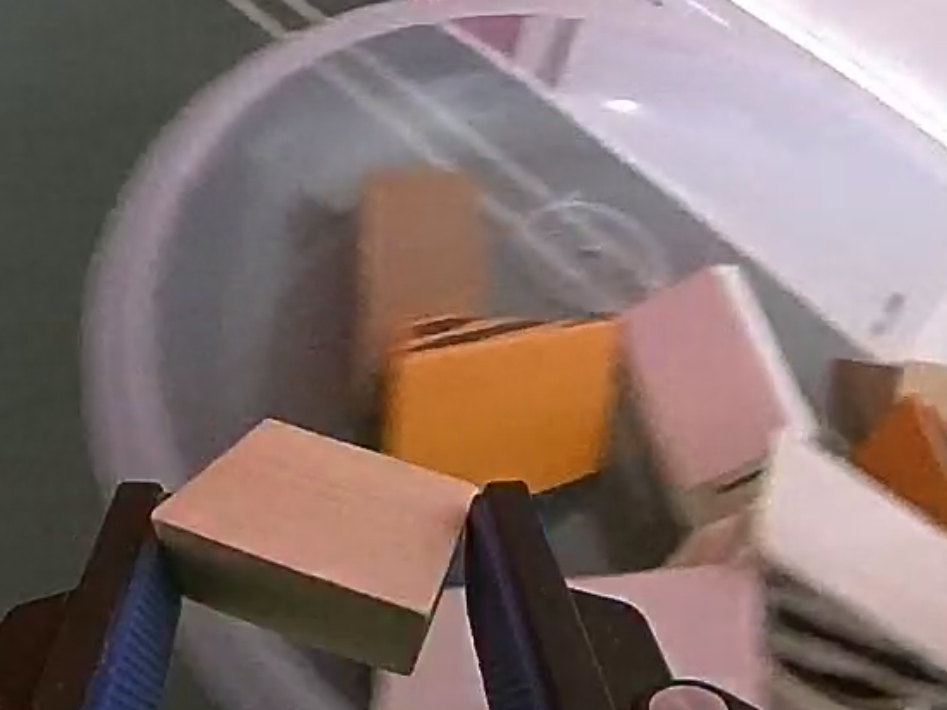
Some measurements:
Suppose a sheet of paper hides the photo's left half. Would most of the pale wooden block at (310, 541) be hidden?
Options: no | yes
yes
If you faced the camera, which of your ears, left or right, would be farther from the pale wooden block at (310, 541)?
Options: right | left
left
